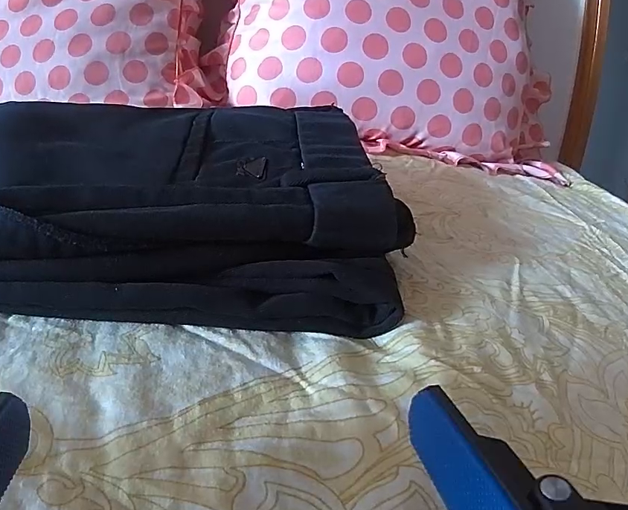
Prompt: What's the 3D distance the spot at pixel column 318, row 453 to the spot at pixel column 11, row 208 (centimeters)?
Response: Approx. 16.4 cm

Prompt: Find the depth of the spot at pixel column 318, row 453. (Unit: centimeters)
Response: Approx. 14.4 cm

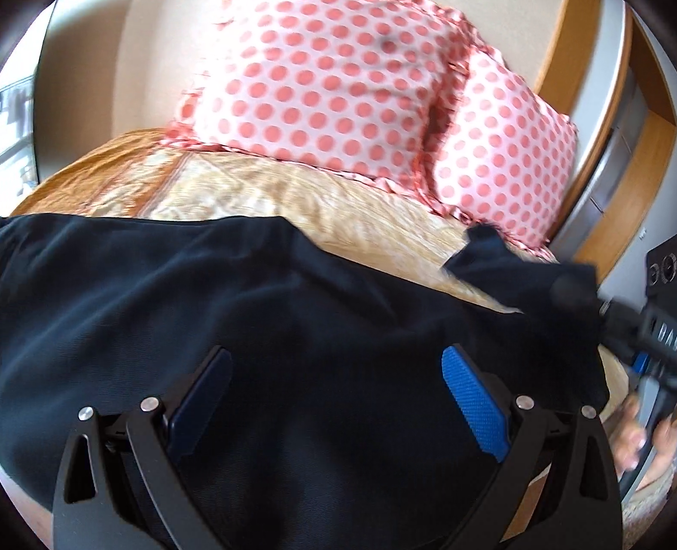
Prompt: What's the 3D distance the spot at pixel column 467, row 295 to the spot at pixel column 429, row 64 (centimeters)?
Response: Approx. 42.7 cm

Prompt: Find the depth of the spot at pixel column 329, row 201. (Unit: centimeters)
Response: Approx. 35.3 cm

